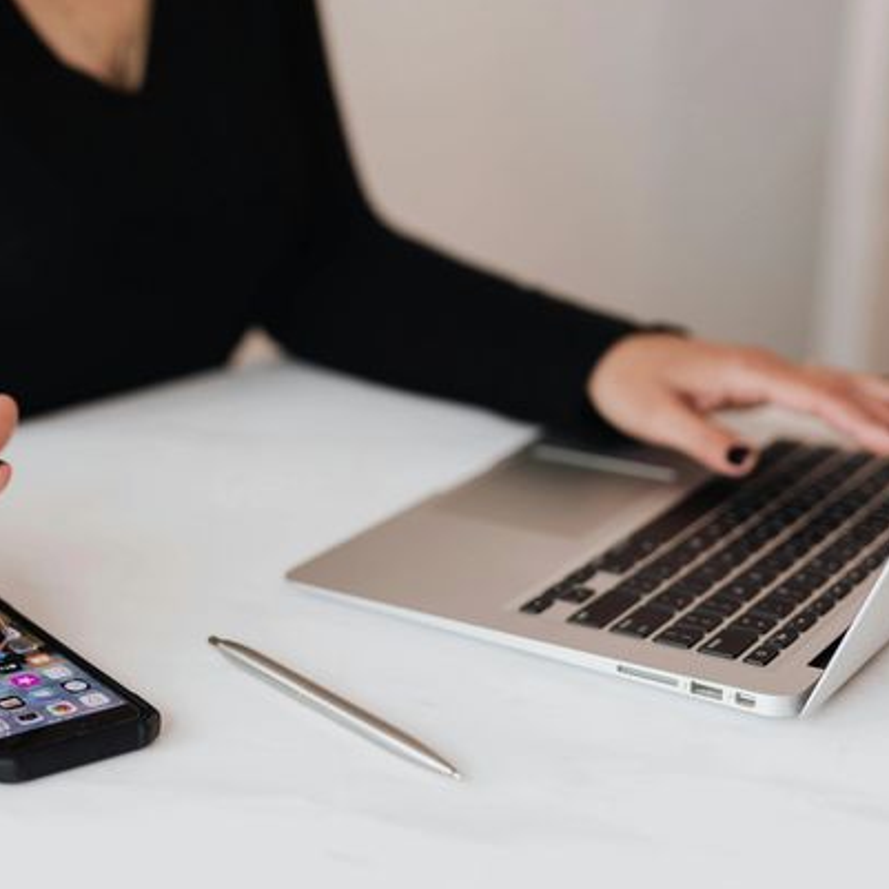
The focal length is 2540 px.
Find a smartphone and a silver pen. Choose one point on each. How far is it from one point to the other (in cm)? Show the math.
Smartphone: pixel (3, 697), depth ≈ 103.5 cm
Silver pen: pixel (335, 708), depth ≈ 104.5 cm
Offset in the image plane ≈ 13.6 cm
Depth offset = 104.5 - 103.5 = 1.0 cm
Distance = √(offset in the image plane² + depth offset²) = √(13.6² + 1.0²) = 13.6 cm
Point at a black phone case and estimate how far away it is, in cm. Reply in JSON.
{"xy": [18, 748], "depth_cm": 99.4}
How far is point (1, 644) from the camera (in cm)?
107.2
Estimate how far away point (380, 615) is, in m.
1.147
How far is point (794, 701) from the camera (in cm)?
103.4
